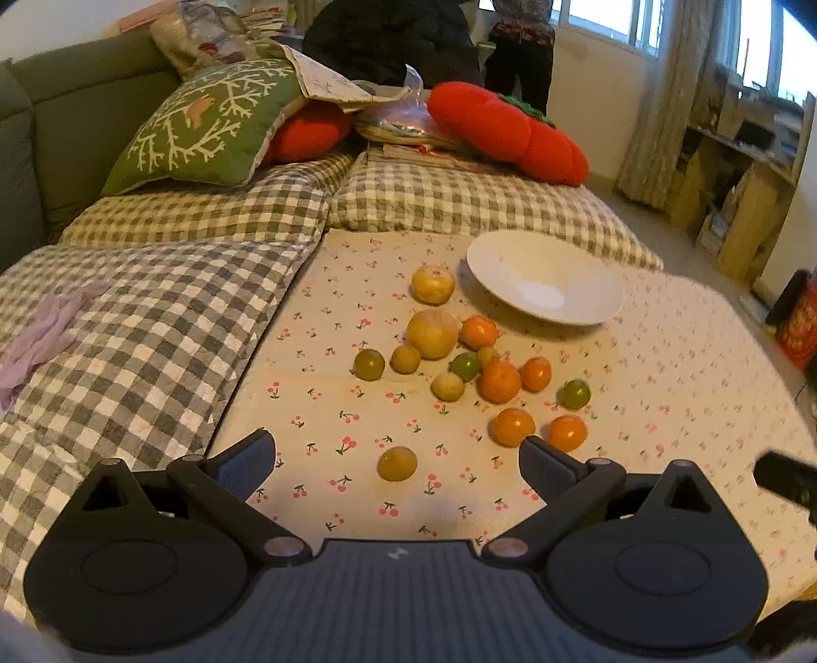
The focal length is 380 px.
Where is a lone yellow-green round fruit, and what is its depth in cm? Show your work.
Location: (397, 463)
Opposite edges: (377, 464), (417, 464)
Size in pixels = 417 - 377 = 40 px
True size ≈ 3.0 cm
Depth = focal length × true size / size in pixels = 380 × 3.0 / 40 = 28.5 cm
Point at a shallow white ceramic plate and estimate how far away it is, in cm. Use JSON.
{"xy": [544, 278], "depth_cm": 50.0}
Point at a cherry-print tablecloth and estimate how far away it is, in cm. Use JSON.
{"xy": [317, 408], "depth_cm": 33.1}
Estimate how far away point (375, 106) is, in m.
0.70
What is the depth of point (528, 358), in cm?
39.6
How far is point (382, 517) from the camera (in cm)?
25.9
